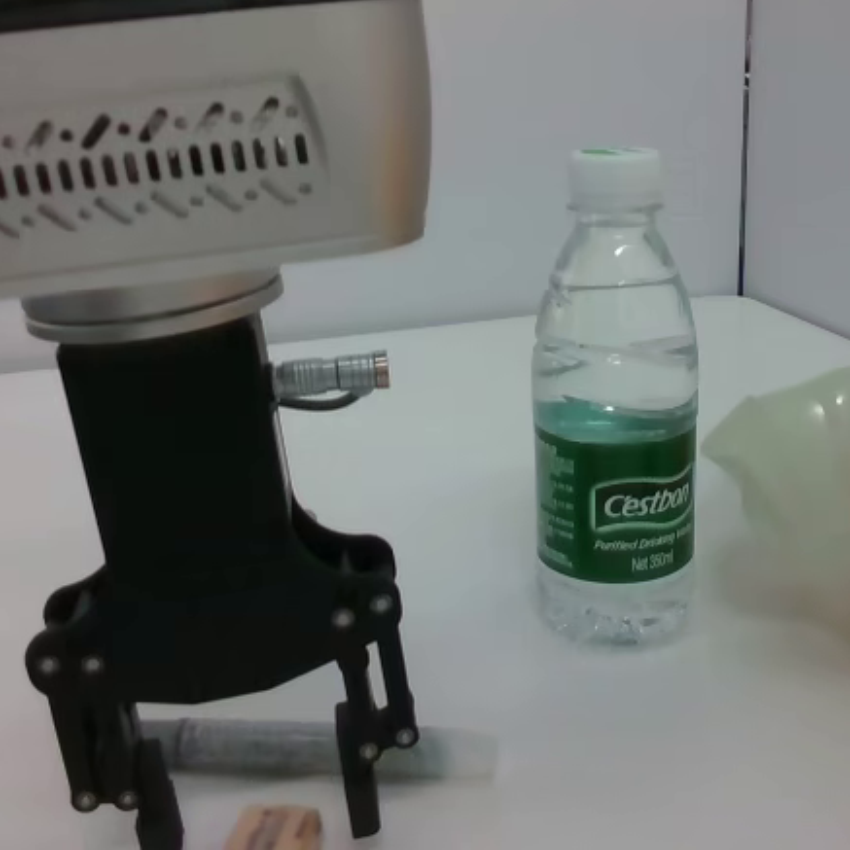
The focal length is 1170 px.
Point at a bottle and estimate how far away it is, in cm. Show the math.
Pixel: (617, 423)
Edge pixels: (614, 150), (614, 644)
Span in pixels = 644 − 150 = 494 px
Physical span ≈ 17.6 cm
Depth = focal length × physical span ÷ span in pixels = 1170 × 17.6 ÷ 494 = 41.7 cm
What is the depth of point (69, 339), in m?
0.247
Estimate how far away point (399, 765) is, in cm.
36.0
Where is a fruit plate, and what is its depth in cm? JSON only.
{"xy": [802, 481], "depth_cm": 51.6}
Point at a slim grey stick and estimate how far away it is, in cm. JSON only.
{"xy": [423, 755], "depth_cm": 36.3}
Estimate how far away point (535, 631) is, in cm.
44.5
